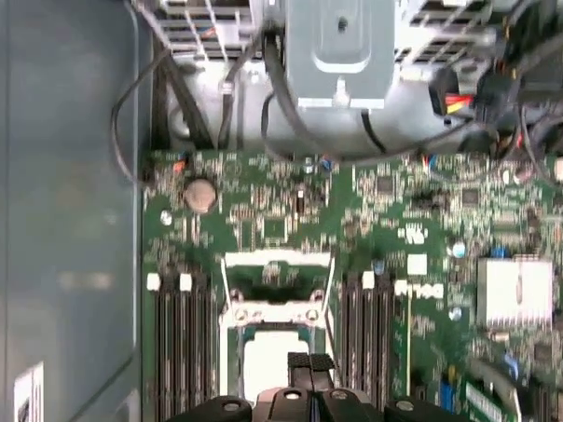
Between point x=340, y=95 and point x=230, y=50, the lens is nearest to point x=340, y=95.
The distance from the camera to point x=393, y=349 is 245 millimeters.
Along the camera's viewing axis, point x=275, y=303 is 243 millimeters out.
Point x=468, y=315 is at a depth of 249 millimeters.
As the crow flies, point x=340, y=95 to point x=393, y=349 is 172 millimeters.
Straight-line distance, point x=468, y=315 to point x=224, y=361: 168 millimeters.
